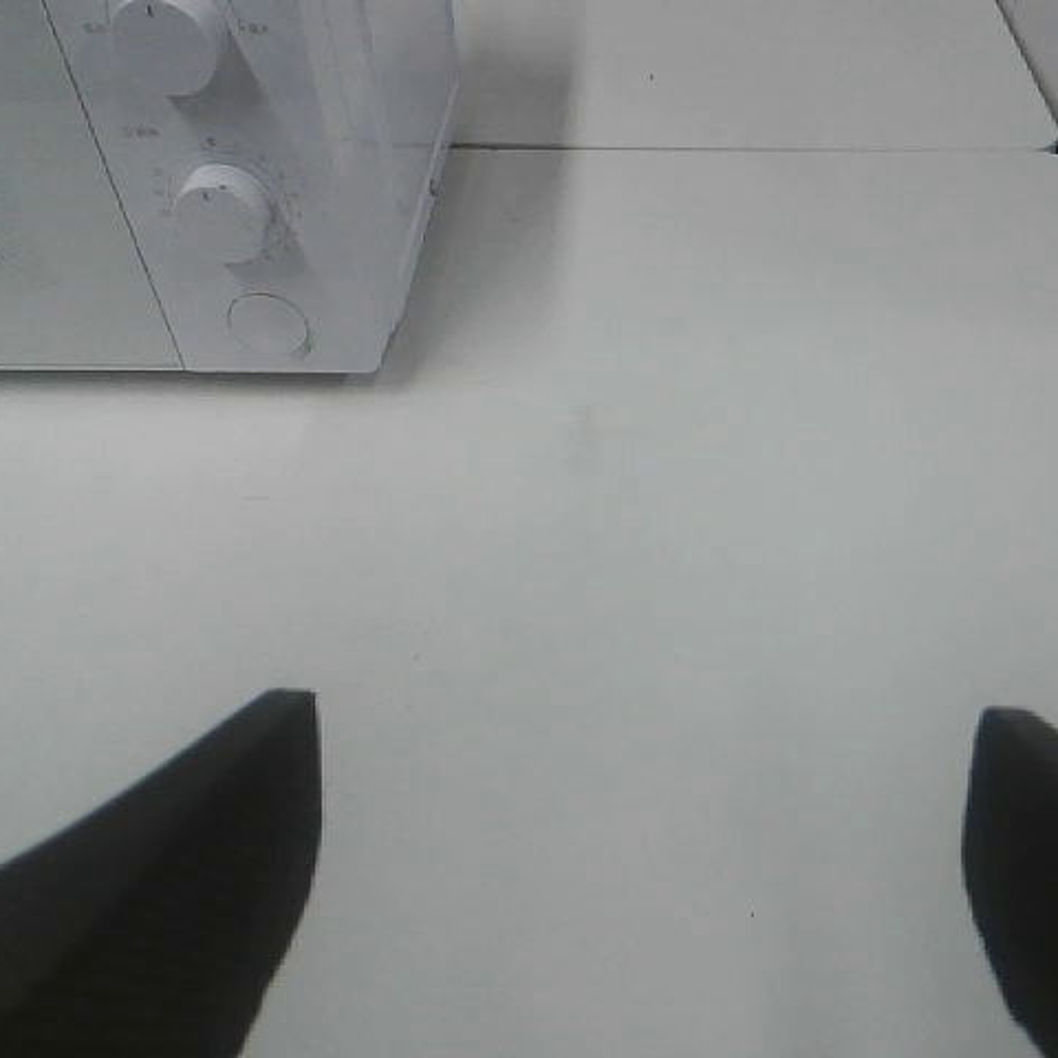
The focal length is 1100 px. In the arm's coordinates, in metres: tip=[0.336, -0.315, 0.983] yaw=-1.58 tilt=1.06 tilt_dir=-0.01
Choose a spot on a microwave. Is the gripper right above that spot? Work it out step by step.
Microwave: at (197, 179)
Where the gripper would land: below the image
Offset right in the image: about -0.174 m
Offset up in the image: about 0.325 m
Image right, in the arm's axes = (cos(yaw), sin(yaw)) = (cos(-1.58), sin(-1.58)) = (-0.009, -1.000)
Image up, in the arm's axes = (-sin(yaw), cos(yaw)) = (1.000, -0.009)
Move = offset right * image right + offset up * image up = -0.174 * (-0.009, -1.000) + 0.325 * (1.000, -0.009) = (0.327, 0.171) m
New position = tip + move = (0.336, -0.315) + (0.327, 0.171) = (0.663, -0.144) m
Length of the move = sqrt(0.327^2 + 0.171^2) = 0.369 m
Lined up (within 0.02 m)? 0.369 >= 0.02, so no
